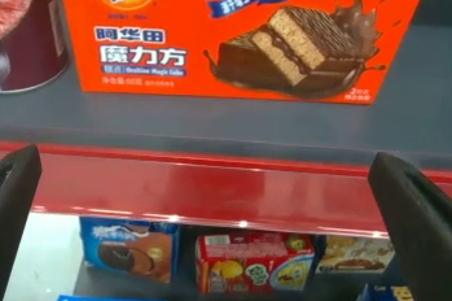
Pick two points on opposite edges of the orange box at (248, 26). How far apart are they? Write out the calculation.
Physical size ≈ 16.9 cm
Opposite edges: (69, 26), (407, 26)
Size in the image = 407 − 69 = 338 px
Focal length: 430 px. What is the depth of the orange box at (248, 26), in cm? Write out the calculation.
Depth = focal length × physical size ÷ size in the image = 430 × 16.9 ÷ 338 = 21.5 cm
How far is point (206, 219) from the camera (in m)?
0.237
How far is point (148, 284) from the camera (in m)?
0.591
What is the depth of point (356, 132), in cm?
22.8
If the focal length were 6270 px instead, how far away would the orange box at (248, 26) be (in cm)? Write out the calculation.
Depth = focal length × physical size ÷ size in the image = 6270 × 16.9 ÷ 338 = 313.5 cm
